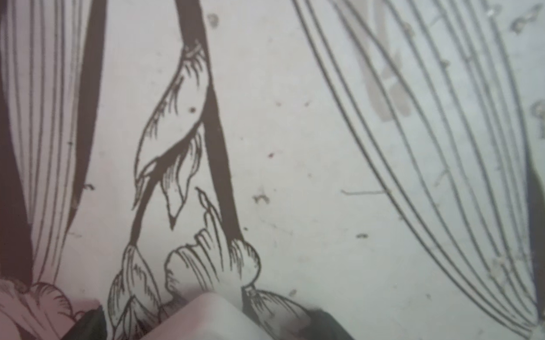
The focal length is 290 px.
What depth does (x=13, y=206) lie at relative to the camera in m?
0.072

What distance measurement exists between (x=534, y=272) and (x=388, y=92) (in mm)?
69

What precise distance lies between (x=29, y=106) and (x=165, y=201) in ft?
0.139

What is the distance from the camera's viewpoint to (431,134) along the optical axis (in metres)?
0.083

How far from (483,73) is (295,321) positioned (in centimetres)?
8.0

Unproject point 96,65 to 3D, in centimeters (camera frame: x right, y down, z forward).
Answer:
(-4.3, -2.4, 6.4)

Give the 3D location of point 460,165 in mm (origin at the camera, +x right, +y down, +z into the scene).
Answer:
(46, -1, 87)

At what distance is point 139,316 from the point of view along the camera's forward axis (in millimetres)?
91

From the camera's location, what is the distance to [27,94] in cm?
6.3

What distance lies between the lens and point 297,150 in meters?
0.079

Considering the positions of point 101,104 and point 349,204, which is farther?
point 349,204

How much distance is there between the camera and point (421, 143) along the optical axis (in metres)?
0.084

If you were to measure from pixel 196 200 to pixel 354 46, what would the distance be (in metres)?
0.053

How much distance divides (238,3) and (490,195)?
0.080 metres

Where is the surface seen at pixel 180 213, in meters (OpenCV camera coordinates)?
(-0.027, 0.012, 0.080)

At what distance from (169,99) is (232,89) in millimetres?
16

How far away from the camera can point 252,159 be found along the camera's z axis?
0.257 ft

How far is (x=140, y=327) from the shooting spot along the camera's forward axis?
0.304 ft

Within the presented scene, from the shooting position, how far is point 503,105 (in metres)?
0.083

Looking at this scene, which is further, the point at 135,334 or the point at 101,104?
the point at 135,334
